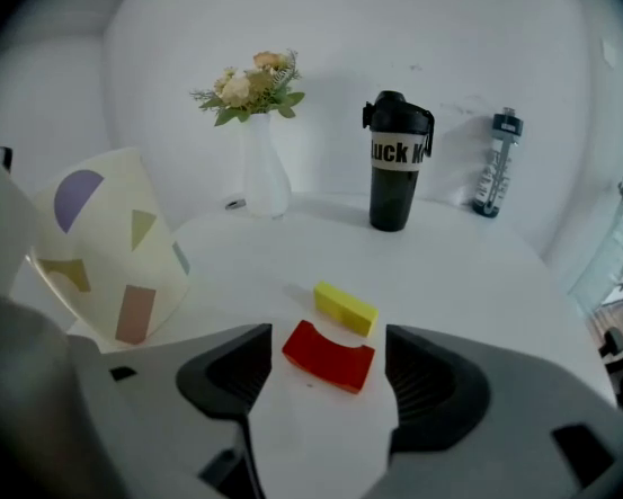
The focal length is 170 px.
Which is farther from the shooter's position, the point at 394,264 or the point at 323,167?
the point at 323,167

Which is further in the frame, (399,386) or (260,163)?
(260,163)

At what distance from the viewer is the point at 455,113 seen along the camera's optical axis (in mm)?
231

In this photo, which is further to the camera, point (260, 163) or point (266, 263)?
point (260, 163)

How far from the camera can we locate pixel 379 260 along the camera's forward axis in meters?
0.22

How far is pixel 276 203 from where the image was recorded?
0.34 meters

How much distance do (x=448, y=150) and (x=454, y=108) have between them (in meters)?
0.10

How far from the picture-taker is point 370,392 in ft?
0.34

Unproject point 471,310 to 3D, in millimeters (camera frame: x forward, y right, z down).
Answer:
(138, 176, 70)

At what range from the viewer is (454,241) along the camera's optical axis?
0.23m

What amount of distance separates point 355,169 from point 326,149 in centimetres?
8.9

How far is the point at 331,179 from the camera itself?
425 millimetres

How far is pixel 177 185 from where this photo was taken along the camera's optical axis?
60.6 centimetres

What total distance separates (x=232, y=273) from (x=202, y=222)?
247 mm

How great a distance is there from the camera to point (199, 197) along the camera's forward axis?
0.61 meters

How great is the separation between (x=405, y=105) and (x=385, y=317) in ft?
0.85

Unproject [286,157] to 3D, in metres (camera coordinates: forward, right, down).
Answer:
(0.422, -0.069, -0.248)

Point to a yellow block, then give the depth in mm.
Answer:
[345,309], 138 mm

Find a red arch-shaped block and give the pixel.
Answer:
(328, 355)
